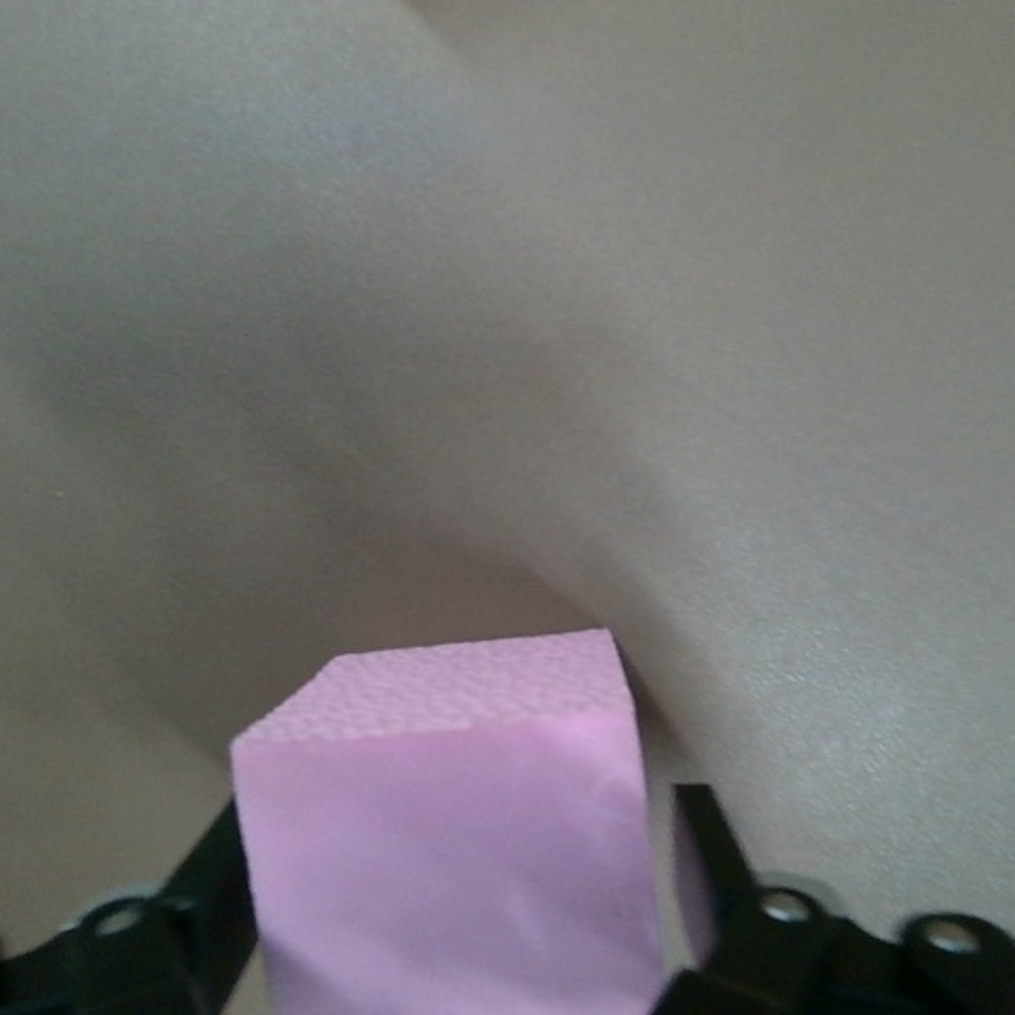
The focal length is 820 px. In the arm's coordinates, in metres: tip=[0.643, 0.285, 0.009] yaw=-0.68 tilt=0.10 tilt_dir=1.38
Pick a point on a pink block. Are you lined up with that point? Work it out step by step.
Pink block: at (455, 836)
Going straight down, the gripper lands at: (477, 808)
Error right in the image ≈ 0.002 m
Error up in the image ≈ 0.015 m (measured parallel to the ground, though from here the point appears below the landing spot)
Image right, in the arm's axes = (cos(yaw), sin(yaw)) = (cos(-0.68), sin(-0.68)) = (0.778, -0.629)
Image up, in the arm's axes = (-sin(yaw), cos(yaw)) = (0.629, 0.778)
Move = error right · image right + error up · image up = 0.002 · (0.778, -0.629) + 0.015 · (0.629, 0.778) = (0.011, 0.010) m
Goal = tip + move = (0.643, 0.285) + (0.011, 0.010) = (0.654, 0.295) m
Length of the move = √(0.011² + 0.010²) = 0.015 m
Lined up (within 0.02 m)? 0.015 < 0.02, so yes
